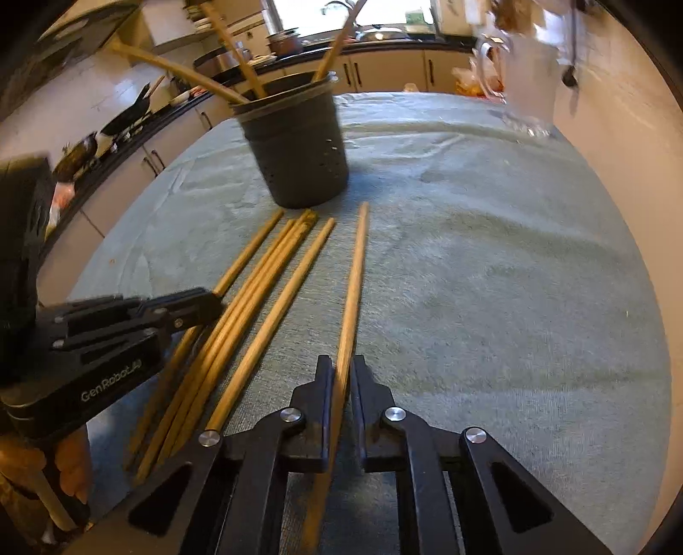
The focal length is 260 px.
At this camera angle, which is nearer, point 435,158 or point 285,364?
point 285,364

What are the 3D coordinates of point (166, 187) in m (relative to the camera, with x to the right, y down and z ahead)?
(-0.268, -0.170, 0.326)

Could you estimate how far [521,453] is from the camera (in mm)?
81

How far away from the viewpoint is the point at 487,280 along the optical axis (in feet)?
0.44

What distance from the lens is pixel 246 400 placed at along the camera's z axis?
0.414 ft

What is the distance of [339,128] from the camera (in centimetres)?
17.1

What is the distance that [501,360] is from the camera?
0.358 ft

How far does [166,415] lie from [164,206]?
0.28 metres

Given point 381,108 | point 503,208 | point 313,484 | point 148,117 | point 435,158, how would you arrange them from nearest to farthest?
point 313,484
point 503,208
point 435,158
point 381,108
point 148,117

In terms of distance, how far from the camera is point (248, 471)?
0.05 metres

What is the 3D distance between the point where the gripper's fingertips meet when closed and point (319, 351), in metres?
0.01

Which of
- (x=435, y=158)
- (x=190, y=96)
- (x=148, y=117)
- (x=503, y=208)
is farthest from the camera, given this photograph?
(x=190, y=96)

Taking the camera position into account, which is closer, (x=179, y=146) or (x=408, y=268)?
(x=408, y=268)

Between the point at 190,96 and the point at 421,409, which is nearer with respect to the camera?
the point at 421,409

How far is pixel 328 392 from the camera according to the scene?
9.0cm

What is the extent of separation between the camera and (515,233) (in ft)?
0.49

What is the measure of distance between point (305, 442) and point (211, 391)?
8.9 cm

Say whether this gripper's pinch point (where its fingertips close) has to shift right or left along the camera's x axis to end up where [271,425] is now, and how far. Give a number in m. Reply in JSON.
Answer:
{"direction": "left", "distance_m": 0.021}

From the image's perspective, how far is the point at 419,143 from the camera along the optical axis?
0.23 meters

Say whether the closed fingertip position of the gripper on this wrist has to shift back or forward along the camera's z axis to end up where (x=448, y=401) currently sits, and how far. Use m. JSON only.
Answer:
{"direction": "back", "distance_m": 0.023}

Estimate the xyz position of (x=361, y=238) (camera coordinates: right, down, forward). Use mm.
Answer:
(16, -37, 171)

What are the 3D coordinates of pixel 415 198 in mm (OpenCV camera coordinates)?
(61, -73, 185)

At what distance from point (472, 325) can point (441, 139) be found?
219mm

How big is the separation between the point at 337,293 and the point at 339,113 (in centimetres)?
32.5

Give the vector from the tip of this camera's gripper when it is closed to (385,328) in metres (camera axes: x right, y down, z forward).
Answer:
(0.024, -0.019, 0.005)

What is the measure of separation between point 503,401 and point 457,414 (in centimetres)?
2.5

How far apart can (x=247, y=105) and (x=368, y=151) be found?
144 millimetres
